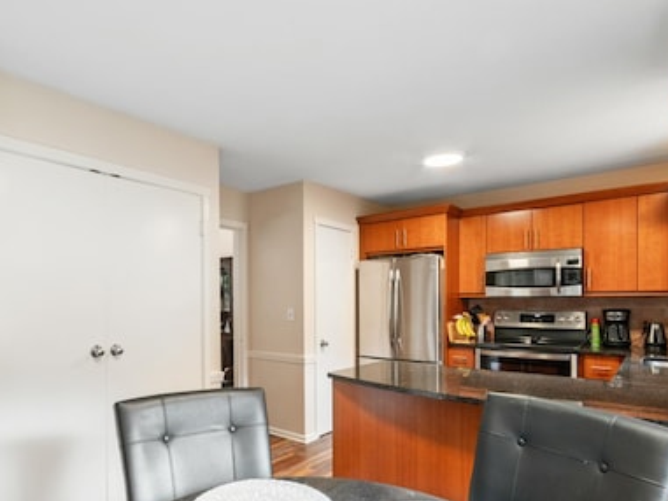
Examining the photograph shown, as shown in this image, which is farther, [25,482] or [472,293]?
[472,293]

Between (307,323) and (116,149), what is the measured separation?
2145 mm

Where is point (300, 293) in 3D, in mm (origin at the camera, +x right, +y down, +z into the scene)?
(-317, 395, 3895)

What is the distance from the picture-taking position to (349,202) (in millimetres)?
4656

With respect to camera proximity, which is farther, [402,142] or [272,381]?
[272,381]

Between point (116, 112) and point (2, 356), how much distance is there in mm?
1450

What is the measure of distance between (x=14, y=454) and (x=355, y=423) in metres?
1.70

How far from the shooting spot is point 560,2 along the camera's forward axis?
190 cm

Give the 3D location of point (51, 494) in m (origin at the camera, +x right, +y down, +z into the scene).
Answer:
(-1.43, 1.24, 1.95)

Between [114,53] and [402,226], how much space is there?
3117mm

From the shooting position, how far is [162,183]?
8.71 ft

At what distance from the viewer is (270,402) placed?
4.03m

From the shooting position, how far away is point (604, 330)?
4.18m

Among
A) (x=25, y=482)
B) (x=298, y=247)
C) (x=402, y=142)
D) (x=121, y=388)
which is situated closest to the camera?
(x=25, y=482)

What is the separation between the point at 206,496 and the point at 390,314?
11.0ft

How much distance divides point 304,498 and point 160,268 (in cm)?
184

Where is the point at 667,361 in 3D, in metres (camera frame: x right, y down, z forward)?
(2.31, 0.82, 3.48)

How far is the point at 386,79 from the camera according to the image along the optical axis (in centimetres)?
239

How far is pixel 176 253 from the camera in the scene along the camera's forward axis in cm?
270

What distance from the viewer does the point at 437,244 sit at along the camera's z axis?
434 centimetres

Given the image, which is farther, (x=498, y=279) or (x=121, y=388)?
(x=498, y=279)

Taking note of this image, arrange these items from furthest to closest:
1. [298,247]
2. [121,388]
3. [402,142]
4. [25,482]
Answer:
1. [298,247]
2. [402,142]
3. [121,388]
4. [25,482]

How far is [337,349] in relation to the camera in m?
4.29
